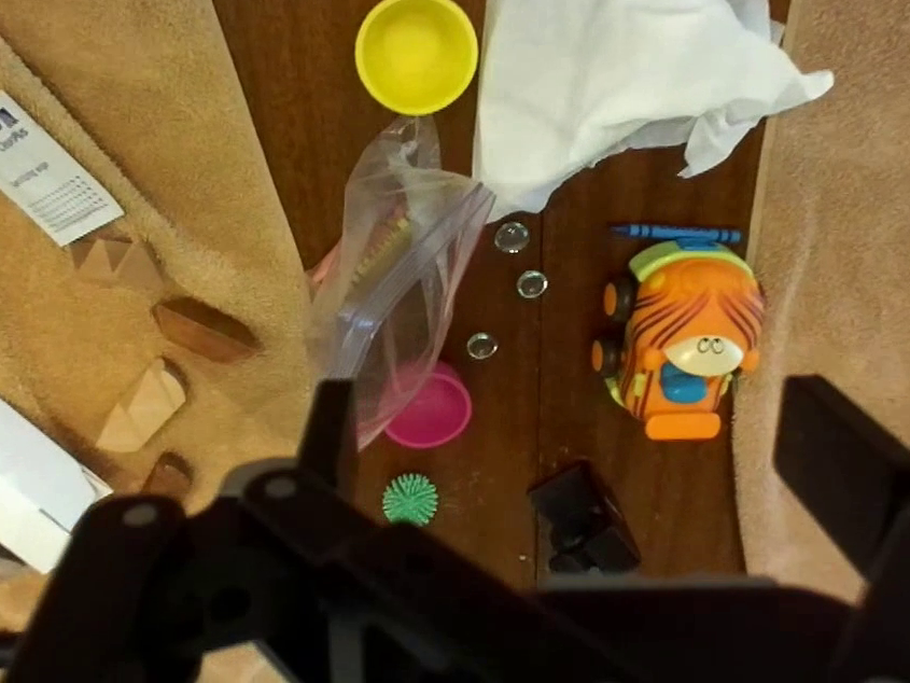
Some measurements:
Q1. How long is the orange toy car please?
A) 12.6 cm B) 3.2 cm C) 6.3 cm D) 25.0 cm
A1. A

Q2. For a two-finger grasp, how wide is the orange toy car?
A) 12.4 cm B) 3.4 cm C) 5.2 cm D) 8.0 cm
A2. D

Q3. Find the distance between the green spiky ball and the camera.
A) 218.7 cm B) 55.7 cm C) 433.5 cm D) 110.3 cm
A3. B

